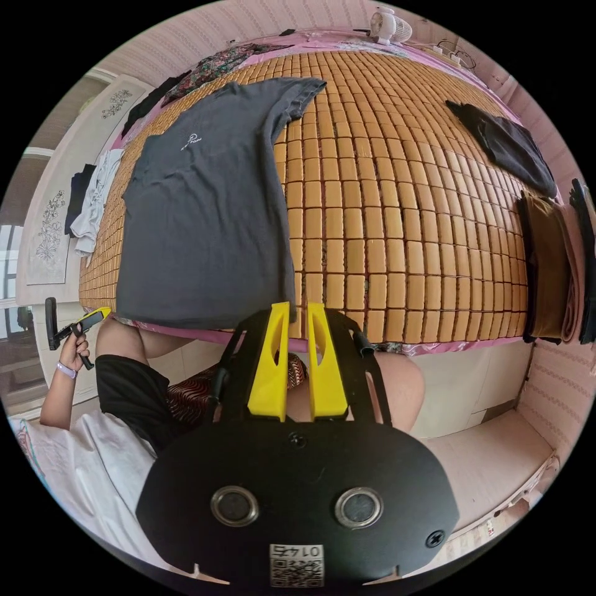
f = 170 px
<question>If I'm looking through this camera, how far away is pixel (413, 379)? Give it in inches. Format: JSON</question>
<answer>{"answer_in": 7}</answer>
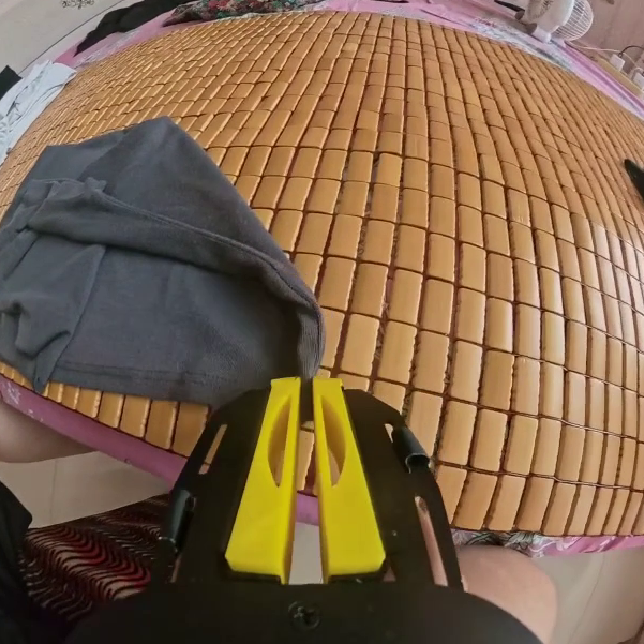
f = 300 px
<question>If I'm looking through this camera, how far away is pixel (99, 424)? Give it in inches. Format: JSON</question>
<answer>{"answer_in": 7}</answer>
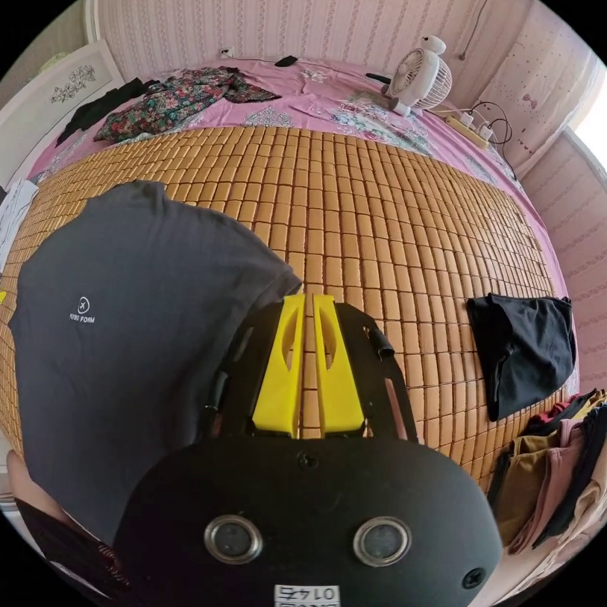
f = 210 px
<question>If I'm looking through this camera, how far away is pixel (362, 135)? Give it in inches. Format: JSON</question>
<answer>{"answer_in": 15}</answer>
